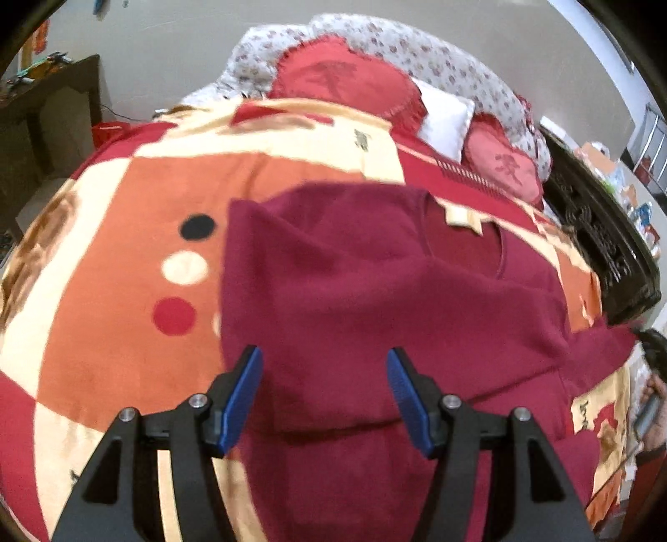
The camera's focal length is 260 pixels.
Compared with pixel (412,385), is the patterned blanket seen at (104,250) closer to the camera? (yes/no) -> No
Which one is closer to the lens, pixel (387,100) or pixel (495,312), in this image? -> Pixel (495,312)
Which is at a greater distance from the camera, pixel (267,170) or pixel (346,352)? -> Pixel (267,170)
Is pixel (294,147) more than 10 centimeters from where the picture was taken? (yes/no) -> Yes
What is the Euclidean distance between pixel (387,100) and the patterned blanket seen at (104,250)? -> Approximately 63.9 centimeters
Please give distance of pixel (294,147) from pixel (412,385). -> Approximately 25.9 centimeters
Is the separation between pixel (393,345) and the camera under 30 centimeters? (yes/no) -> Yes
